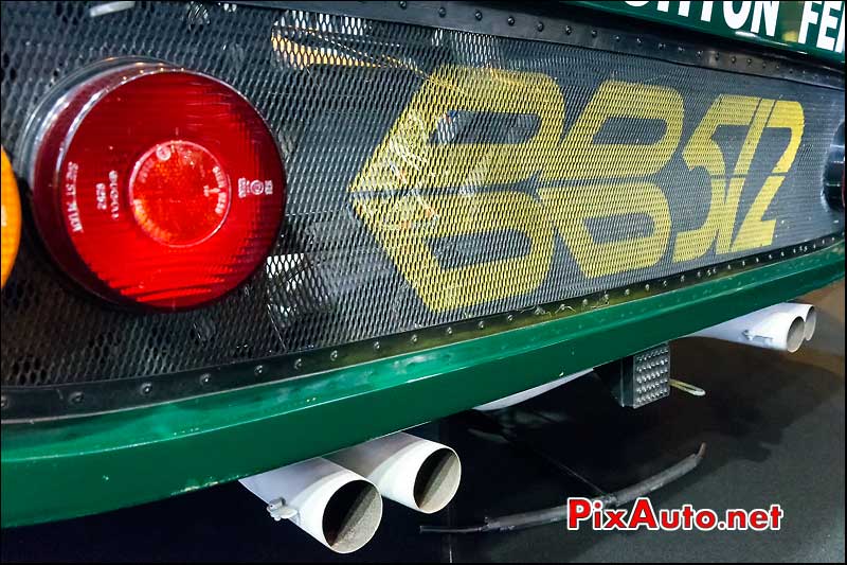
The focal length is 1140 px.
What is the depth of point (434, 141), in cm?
80.3
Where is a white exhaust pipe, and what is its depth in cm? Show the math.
Location: (322, 501)
Opposite edges: (241, 479), (378, 523)
Apparent size = √((378 − 241)² + (523 − 479)²) = 144 px
Actual size ≈ 9.7 cm
Depth = focal length × actual size ÷ apparent size = 1140 × 9.7 ÷ 144 = 76.8 cm
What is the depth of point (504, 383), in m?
0.837
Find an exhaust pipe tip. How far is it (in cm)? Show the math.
Location: (352, 516)
Opposite edges: (335, 550), (368, 482)
Apparent size = √((368 − 335)² + (550 − 482)²) = 76 px
Actual size ≈ 5.2 cm
Depth = focal length × actual size ÷ apparent size = 1140 × 5.2 ÷ 76 = 78.0 cm
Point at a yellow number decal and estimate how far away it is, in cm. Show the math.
Location: (462, 221)
Opposite edges: (368, 227), (551, 257)
Apparent size = √((551 − 368)² + (257 − 227)²) = 185 px
Actual size ≈ 13.4 cm
Depth = focal length × actual size ÷ apparent size = 1140 × 13.4 ÷ 185 = 82.6 cm
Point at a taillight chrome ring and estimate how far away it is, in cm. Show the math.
Location: (156, 184)
Opposite edges: (37, 127), (274, 242)
Apparent size = √((274 − 37)² + (242 − 127)²) = 263 px
Actual size ≈ 14.8 cm
Depth = focal length × actual size ÷ apparent size = 1140 × 14.8 ÷ 263 = 64.2 cm
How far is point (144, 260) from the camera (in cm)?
65.0
